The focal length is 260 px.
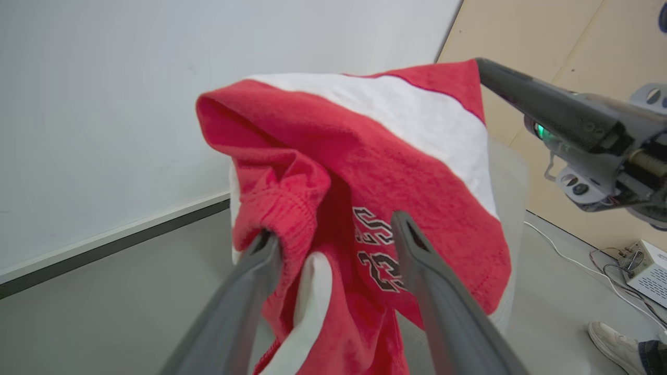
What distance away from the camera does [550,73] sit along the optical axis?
1.20m

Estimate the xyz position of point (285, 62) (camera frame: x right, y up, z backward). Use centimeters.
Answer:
(-13.4, 38.9, -72.1)

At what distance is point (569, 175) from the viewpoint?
16.3 centimetres

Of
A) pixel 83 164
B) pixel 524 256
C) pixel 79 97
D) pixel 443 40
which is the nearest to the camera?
pixel 79 97

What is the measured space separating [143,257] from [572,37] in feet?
6.20

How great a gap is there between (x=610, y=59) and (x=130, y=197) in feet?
6.27

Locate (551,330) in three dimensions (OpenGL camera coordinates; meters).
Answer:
(0.742, -0.450, -0.823)

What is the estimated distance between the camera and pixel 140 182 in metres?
0.59

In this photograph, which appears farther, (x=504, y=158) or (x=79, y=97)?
(x=504, y=158)

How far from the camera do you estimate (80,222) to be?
527 millimetres

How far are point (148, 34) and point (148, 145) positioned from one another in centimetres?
22.4

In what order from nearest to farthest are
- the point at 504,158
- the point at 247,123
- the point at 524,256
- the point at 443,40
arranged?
1. the point at 247,123
2. the point at 504,158
3. the point at 524,256
4. the point at 443,40

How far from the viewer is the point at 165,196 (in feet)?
2.15

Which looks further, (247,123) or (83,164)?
(83,164)

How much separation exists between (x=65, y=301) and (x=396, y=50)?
54.54 inches

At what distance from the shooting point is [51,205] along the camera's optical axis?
46.8 cm

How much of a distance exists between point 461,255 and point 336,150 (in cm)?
8.4

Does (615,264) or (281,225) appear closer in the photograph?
(281,225)

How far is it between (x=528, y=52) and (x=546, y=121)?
1534 millimetres

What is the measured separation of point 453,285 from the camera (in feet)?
0.23

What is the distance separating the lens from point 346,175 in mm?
120

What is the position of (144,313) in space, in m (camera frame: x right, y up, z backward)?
(-0.411, -0.252, -0.540)

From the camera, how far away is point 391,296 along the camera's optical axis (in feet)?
0.44
